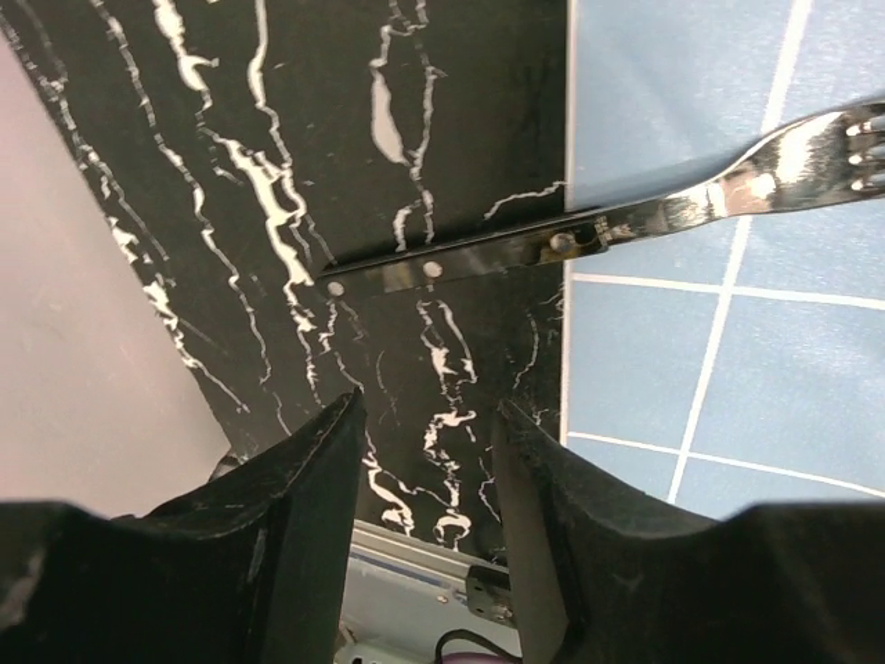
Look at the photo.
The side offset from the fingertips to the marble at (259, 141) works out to 5.8cm to the left.
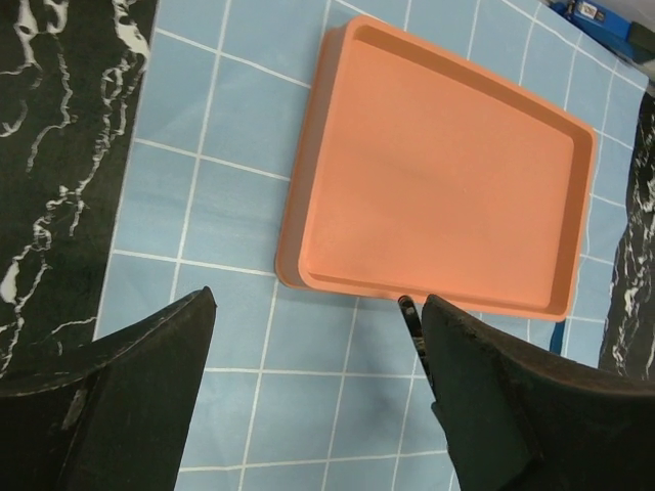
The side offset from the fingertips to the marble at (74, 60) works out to 16.6cm to the left.
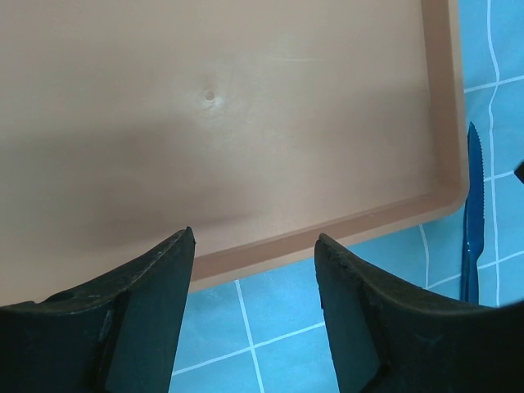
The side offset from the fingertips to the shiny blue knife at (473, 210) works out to 19.5cm to the right.
